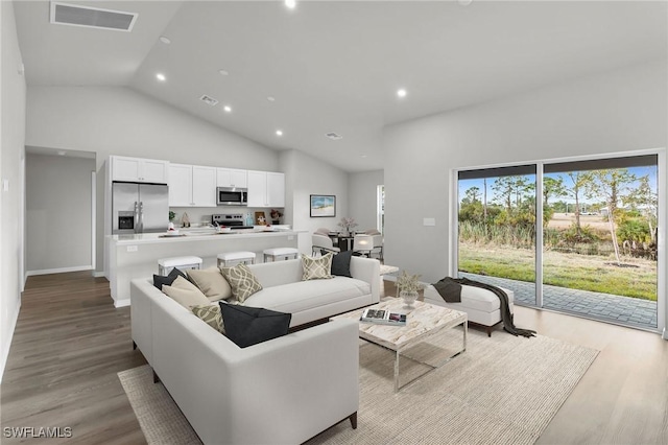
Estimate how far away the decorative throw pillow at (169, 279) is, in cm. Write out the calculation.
Endpoints: (153, 284), (181, 271)
Physical span ~ 26.6 cm
Apparent span = sqrt((181 - 153)**2 + (284 - 271)**2) = 31 px
Focal length ~ 340 px
Depth = focal length * physical span / apparent span = 340 * 26.6 / 31 = 291.7 cm
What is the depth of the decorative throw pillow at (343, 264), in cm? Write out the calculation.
Endpoints: (343, 251), (343, 276)
Physical span ~ 33.2 cm
Apparent span = 276 - 251 = 25 px
Depth = focal length * physical span / apparent span = 340 * 33.2 / 25 = 451.5 cm
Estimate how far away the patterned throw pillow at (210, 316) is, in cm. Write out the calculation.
Endpoints: (191, 310), (221, 310)
Physical span ~ 19.0 cm
Apparent span = 221 - 191 = 30 px
Depth = focal length * physical span / apparent span = 340 * 19.0 / 30 = 215.3 cm
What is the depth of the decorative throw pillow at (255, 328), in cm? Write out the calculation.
Endpoints: (221, 318), (290, 328)
Physical span ~ 37.3 cm
Apparent span = sqrt((290 - 221)**2 + (328 - 318)**2) = 70 px
Depth = focal length * physical span / apparent span = 340 * 37.3 / 70 = 181.2 cm
